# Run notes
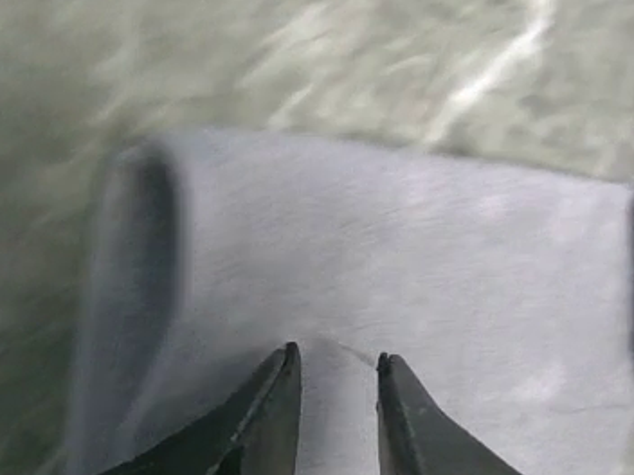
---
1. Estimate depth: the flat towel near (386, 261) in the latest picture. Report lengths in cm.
17.9
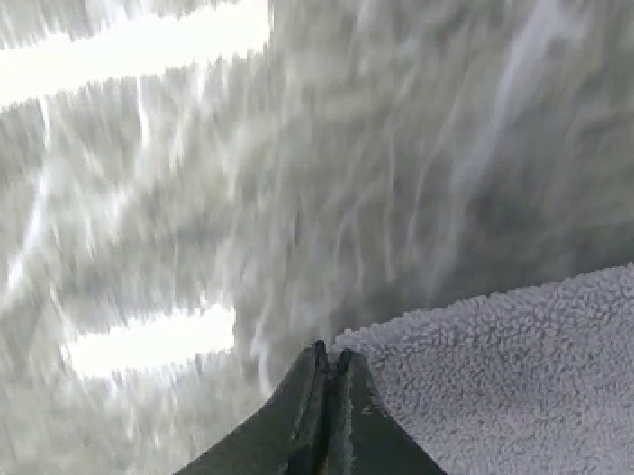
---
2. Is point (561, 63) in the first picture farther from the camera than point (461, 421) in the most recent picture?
Yes.
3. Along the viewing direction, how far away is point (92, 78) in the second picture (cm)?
14.9
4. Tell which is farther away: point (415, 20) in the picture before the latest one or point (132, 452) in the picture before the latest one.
point (415, 20) in the picture before the latest one
